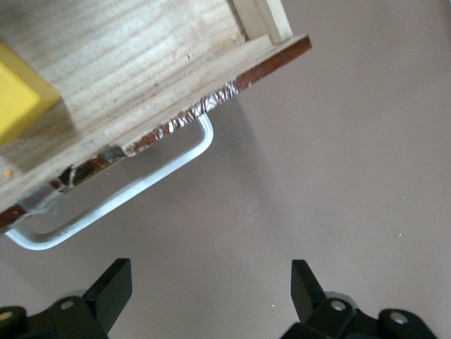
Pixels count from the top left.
fingertip-to-handle displacement = left 5.0 in / up 0.5 in / forward 1.1 in
planar gripper move to the yellow block = left 4.1 in / up 4.2 in
the yellow block z distance from camera = 6.1 in
